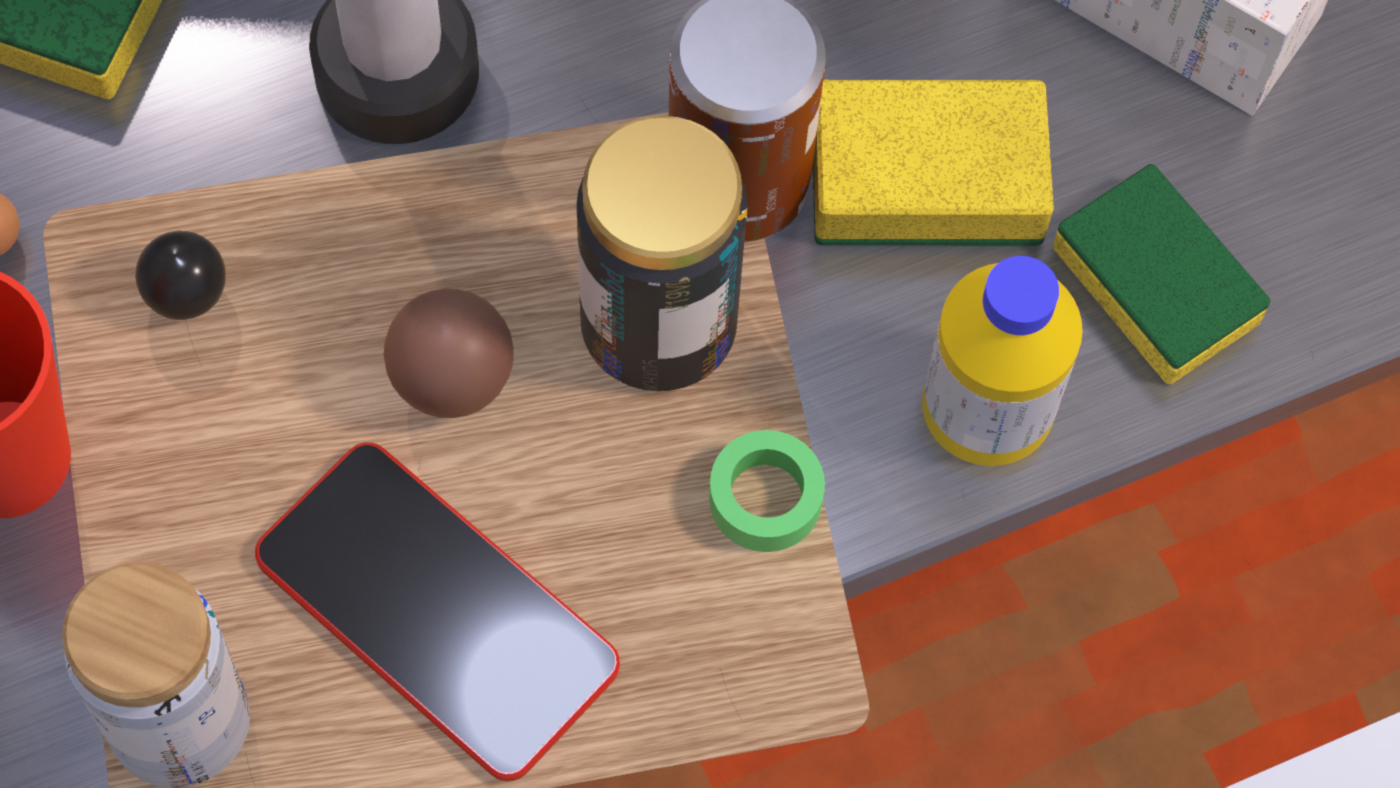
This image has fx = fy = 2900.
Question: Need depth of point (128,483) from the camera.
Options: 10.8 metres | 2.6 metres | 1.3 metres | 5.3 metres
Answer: 1.3 metres

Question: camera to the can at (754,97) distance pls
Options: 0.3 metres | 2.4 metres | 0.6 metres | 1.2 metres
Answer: 1.2 metres

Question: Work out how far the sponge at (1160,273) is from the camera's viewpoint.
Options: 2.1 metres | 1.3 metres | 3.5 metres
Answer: 1.3 metres

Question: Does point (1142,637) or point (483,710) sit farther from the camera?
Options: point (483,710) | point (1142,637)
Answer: point (1142,637)

